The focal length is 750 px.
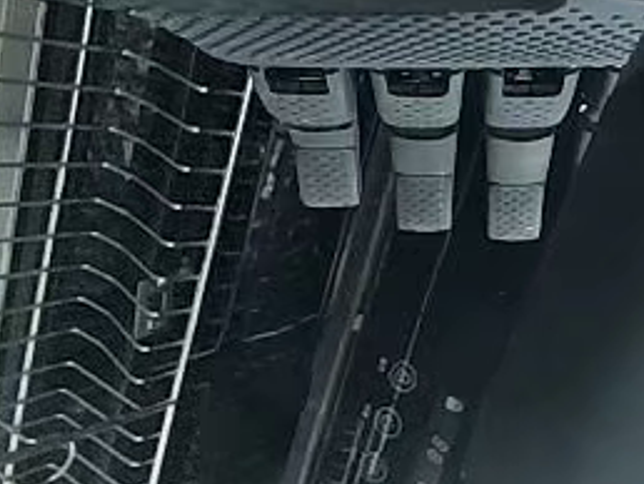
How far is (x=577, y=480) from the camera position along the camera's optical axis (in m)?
0.061

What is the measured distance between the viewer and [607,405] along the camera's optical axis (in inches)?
2.24

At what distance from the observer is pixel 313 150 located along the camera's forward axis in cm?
16.9

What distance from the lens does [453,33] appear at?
10.0 centimetres

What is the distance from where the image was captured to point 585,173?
60mm

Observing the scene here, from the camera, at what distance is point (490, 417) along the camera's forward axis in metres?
0.070

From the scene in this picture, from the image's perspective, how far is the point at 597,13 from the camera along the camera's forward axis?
0.294 feet

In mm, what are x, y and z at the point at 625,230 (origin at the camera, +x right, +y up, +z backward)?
(23, 1, -55)

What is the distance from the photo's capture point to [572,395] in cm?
6.0

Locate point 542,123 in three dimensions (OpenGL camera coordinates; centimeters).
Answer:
(4.5, 2.4, -14.8)

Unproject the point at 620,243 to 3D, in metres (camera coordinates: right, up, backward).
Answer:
(0.023, 0.000, -0.056)

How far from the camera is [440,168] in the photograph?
0.575ft
